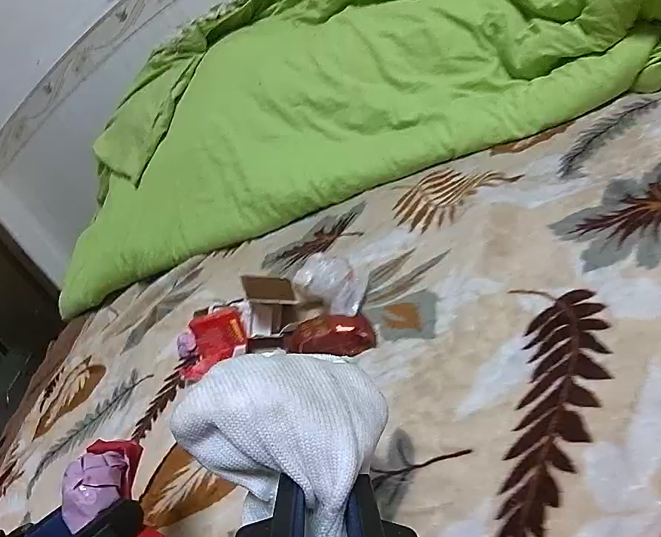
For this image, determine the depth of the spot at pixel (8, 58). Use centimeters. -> 95.0 cm.
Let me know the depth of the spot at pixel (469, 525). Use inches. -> 7.4 in.
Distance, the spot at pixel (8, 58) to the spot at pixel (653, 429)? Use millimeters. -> 1482 mm.
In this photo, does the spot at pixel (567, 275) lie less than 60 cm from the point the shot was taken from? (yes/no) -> Yes.
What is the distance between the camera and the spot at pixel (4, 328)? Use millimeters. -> 1045 mm.
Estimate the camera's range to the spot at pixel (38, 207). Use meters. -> 1.194 m.
